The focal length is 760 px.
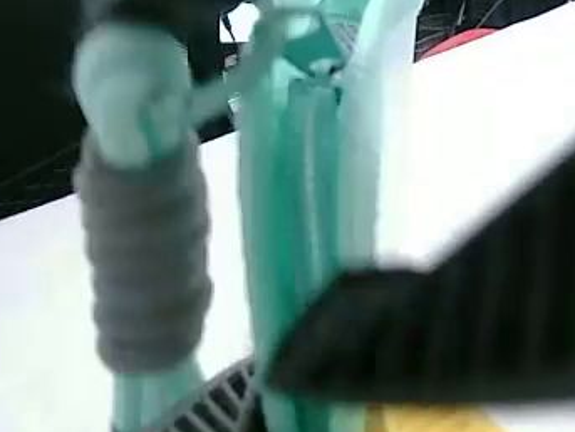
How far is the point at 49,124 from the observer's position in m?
0.74

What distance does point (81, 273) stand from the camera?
0.43 meters

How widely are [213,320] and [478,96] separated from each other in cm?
26.9

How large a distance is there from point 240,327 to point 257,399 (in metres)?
0.27

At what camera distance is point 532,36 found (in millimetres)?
605

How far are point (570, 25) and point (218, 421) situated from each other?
0.59 m

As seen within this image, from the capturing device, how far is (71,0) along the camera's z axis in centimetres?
66.8

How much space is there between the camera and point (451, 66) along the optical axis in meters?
0.58

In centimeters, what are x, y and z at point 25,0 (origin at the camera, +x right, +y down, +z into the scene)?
(-21.3, -17.7, 64.2)

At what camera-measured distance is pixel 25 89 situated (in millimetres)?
703

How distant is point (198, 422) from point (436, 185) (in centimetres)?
36.3

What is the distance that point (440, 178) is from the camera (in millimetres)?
460

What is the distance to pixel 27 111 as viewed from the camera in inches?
28.38

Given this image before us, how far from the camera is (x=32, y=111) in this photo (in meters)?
0.72

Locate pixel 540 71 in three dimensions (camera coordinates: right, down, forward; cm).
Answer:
(18.9, -10.9, 55.3)

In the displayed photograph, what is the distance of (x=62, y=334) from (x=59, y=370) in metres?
0.03

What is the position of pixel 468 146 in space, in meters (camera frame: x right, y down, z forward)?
(0.118, -0.045, 0.485)

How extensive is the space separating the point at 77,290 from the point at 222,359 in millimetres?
106
